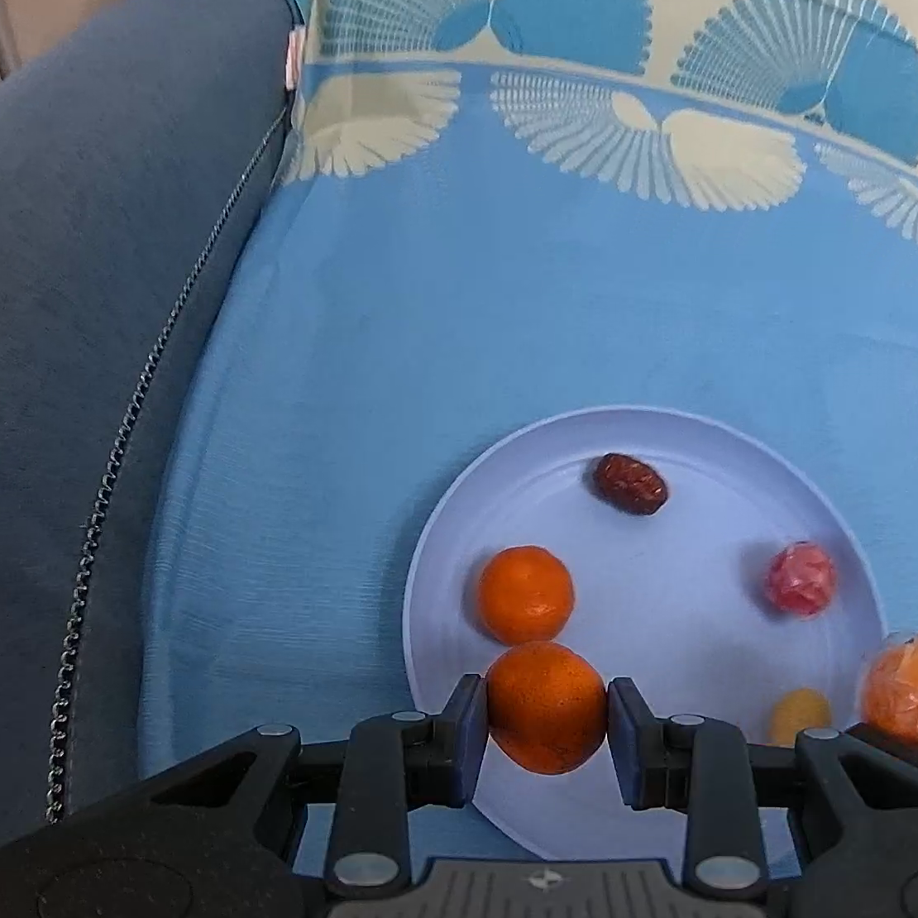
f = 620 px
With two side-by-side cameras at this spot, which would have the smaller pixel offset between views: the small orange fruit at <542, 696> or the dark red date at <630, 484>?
The dark red date.

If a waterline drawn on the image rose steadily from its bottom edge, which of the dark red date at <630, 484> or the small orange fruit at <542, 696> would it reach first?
The small orange fruit.

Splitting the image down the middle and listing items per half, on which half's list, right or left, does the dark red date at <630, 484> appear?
Right.

